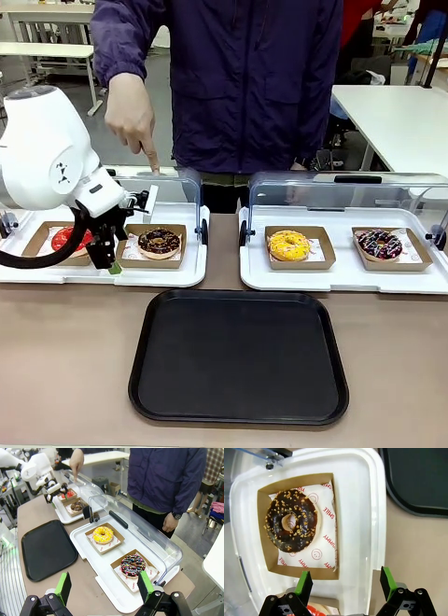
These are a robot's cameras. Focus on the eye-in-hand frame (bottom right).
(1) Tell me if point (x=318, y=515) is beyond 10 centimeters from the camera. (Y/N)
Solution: Y
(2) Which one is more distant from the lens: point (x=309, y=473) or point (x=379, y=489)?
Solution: point (x=309, y=473)
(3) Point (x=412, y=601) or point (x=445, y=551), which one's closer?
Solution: point (x=412, y=601)
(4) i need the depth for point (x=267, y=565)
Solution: 19.6 centimeters
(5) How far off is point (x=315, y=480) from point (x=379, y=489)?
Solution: 8.8 centimeters
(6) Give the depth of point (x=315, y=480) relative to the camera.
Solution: 16.5 centimeters
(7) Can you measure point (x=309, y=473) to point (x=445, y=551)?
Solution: 26.7 centimeters
